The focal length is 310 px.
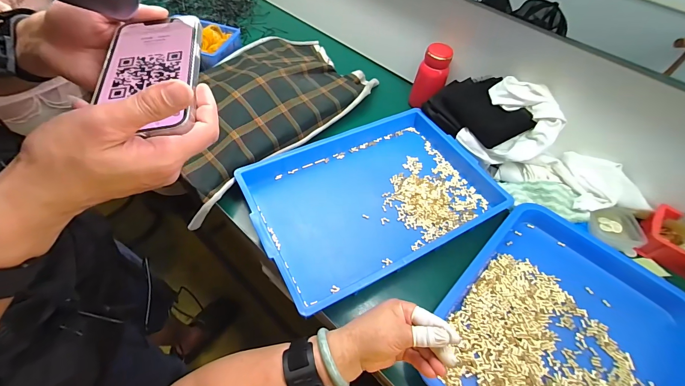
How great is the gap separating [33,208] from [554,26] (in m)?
1.19

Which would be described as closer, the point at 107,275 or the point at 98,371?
the point at 98,371

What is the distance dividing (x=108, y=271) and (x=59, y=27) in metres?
0.33

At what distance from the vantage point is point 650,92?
662mm

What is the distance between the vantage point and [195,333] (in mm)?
1117

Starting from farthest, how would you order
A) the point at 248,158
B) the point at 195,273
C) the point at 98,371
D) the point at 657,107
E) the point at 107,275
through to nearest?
the point at 195,273, the point at 657,107, the point at 248,158, the point at 107,275, the point at 98,371

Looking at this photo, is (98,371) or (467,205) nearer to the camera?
(98,371)

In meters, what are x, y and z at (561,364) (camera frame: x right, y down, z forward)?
(0.308, 0.240, 0.442)

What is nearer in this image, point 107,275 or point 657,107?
point 107,275

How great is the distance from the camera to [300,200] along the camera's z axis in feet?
1.96

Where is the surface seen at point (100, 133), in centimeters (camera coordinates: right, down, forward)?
(-14.0, -3.5, 18.3)

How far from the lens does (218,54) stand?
2.545 feet

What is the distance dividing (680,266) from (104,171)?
2.700 ft

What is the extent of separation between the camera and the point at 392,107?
0.78m

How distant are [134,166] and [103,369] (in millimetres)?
377

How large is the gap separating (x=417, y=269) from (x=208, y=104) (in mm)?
417

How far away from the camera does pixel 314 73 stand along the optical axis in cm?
73.4

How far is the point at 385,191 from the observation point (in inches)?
23.72

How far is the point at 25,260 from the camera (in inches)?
7.81

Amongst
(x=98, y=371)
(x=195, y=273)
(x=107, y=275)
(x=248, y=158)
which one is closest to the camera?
(x=98, y=371)

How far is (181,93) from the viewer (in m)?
0.19

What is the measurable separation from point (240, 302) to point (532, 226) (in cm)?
111.9

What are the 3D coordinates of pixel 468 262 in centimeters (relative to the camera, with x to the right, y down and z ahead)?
(20.3, 11.2, 50.8)
